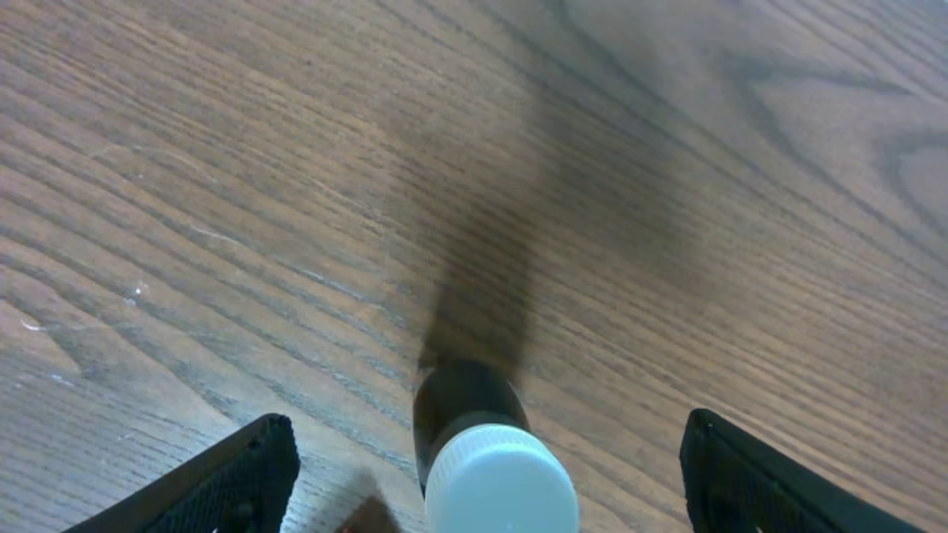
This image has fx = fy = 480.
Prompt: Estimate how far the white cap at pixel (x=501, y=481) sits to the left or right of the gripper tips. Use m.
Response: right: 0.005 metres

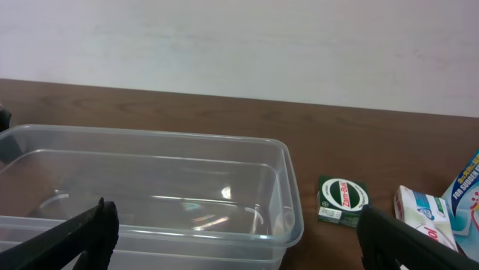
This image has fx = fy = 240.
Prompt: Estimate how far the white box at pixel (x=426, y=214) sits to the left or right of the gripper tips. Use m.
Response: right: 0.214 metres

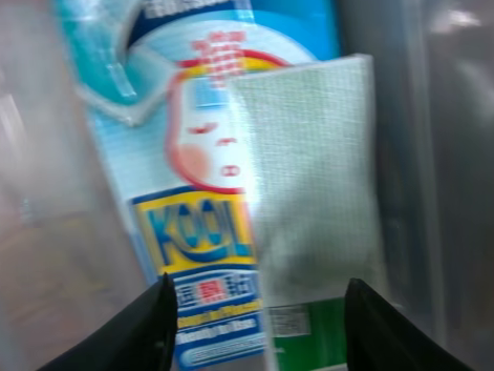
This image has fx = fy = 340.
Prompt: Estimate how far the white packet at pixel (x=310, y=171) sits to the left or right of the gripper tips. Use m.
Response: right: 0.018 metres

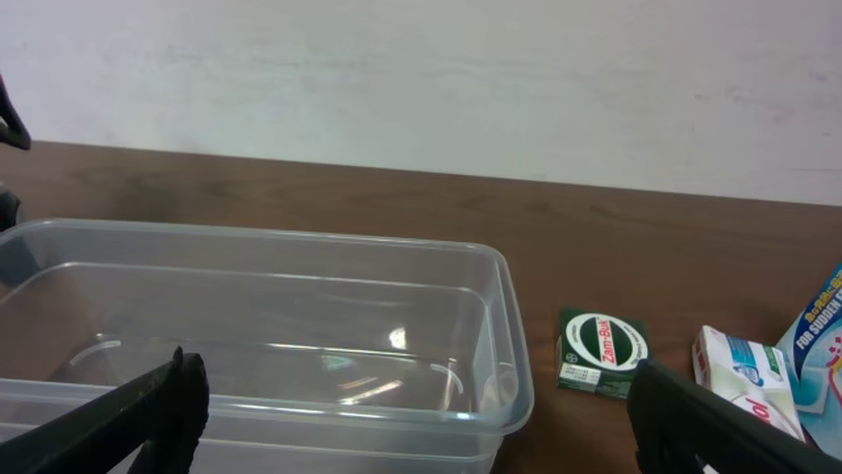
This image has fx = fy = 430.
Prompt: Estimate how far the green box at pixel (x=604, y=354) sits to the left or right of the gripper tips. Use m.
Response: right: 0.128 metres

